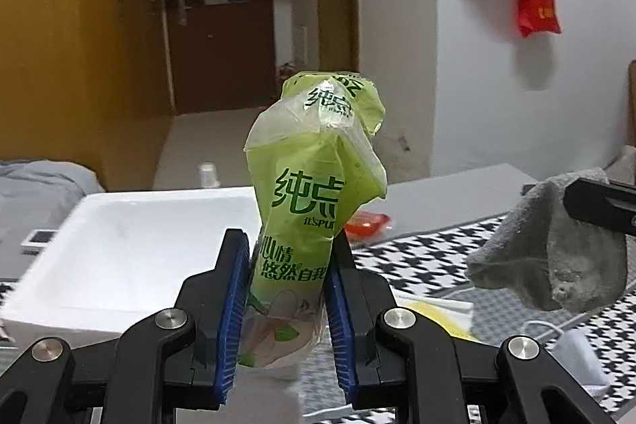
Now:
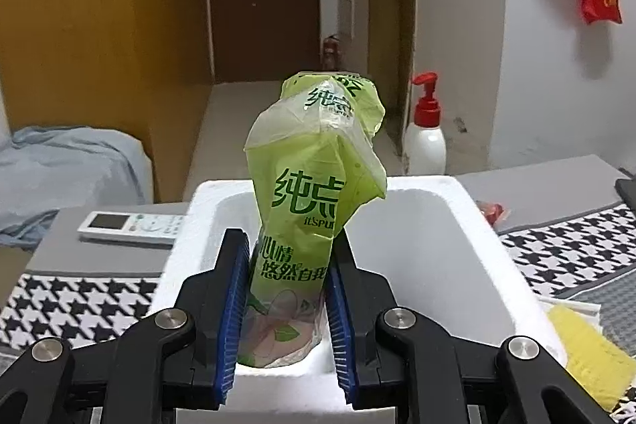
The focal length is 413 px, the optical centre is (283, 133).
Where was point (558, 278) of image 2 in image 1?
[436, 280]
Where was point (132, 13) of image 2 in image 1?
[82, 52]
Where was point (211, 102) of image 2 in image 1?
[171, 132]
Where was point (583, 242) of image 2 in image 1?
[472, 245]
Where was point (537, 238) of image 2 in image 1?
[422, 244]
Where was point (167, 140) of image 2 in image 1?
[122, 170]
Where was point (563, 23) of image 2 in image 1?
[498, 37]
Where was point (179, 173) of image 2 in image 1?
hidden
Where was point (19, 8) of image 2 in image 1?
out of view
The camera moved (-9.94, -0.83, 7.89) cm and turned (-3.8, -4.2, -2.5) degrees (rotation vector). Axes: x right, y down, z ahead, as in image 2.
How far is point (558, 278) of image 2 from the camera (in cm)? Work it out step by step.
Same point in image 1: (436, 280)
Lens distortion: too large to triangulate
Depth by eye ≈ 36.4 cm
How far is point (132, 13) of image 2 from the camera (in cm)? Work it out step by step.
Same point in image 1: (82, 52)
Lens distortion: too large to triangulate
Depth by eye ≈ 127.7 cm
